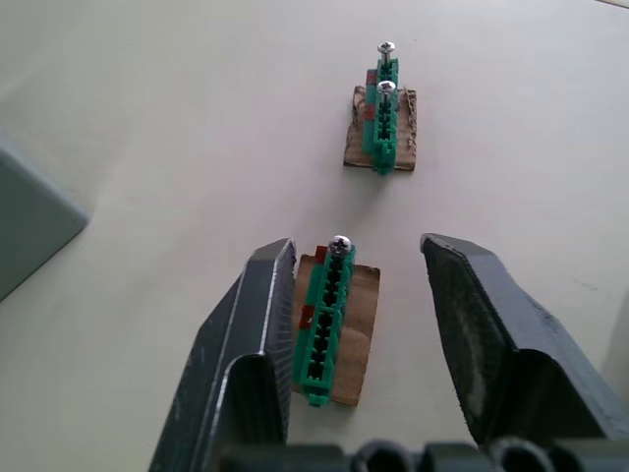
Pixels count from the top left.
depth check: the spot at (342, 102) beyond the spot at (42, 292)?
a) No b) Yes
b
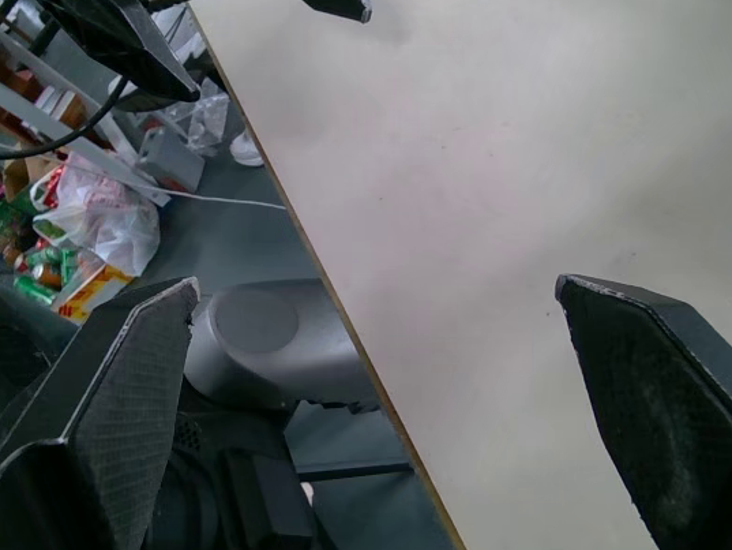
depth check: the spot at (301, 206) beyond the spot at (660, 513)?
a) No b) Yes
b
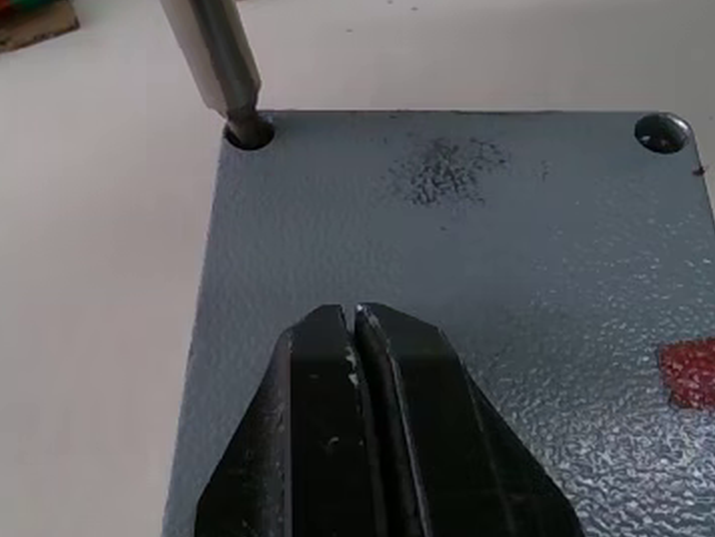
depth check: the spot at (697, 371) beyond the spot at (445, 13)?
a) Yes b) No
b
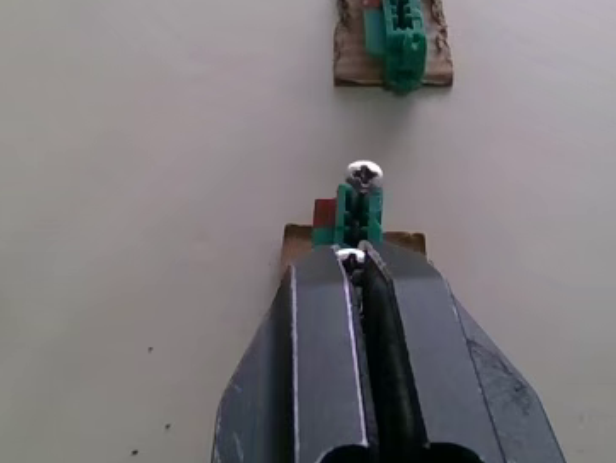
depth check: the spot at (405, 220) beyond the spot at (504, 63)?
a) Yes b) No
b
